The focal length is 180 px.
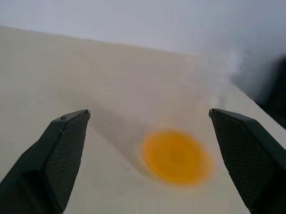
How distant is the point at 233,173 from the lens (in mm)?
77

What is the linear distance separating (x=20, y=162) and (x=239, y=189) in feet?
0.28

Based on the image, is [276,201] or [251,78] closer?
[276,201]

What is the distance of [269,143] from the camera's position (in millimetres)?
62

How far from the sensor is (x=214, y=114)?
0.319ft

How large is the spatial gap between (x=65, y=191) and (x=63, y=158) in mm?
14

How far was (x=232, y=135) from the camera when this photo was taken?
77 mm

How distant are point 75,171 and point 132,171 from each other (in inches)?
5.88

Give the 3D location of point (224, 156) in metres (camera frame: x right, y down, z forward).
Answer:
(0.042, 0.025, 0.086)

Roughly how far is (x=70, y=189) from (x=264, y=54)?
3.223ft

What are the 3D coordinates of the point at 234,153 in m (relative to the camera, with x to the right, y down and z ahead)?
(0.041, 0.021, 0.076)

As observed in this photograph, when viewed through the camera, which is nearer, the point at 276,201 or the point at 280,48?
the point at 276,201

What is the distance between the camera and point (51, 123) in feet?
0.24

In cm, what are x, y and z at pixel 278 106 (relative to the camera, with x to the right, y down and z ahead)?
(65.0, 0.1, 81.3)

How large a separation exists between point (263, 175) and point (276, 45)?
98.3 cm

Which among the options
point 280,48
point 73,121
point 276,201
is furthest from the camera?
point 280,48

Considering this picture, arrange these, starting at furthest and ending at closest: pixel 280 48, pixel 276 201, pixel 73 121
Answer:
pixel 280 48
pixel 73 121
pixel 276 201

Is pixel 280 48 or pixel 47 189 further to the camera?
pixel 280 48

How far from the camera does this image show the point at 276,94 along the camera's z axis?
820 mm

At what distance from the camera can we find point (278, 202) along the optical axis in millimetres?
57

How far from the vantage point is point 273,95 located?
83.4 cm

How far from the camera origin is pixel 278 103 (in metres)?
0.81
